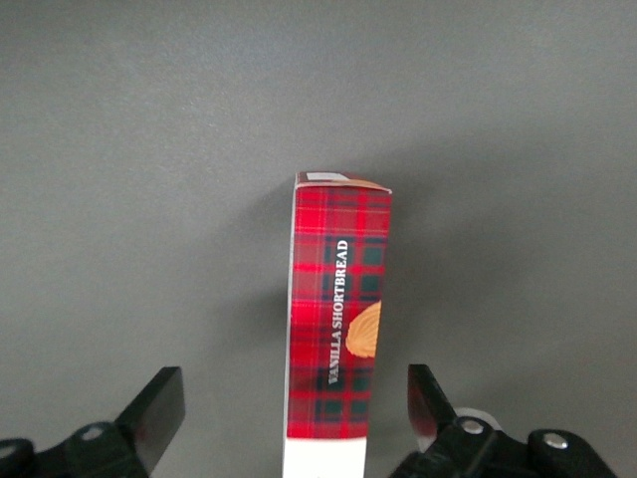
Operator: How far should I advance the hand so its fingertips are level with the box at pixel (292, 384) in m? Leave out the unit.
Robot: 0.013
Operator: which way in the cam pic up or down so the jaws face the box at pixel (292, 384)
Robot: down
